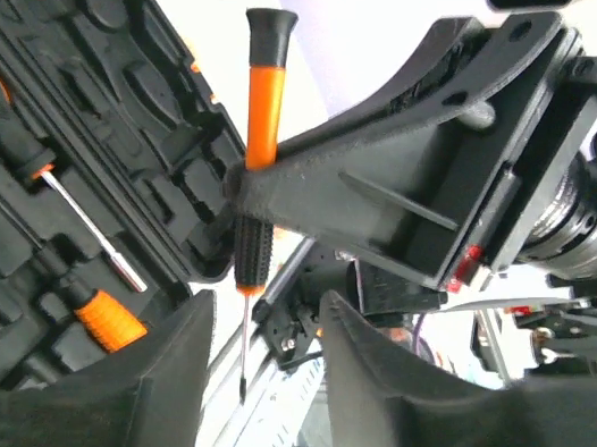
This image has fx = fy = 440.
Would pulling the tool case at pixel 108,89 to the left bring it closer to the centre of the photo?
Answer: no
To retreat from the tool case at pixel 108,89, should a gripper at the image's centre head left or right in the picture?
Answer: right
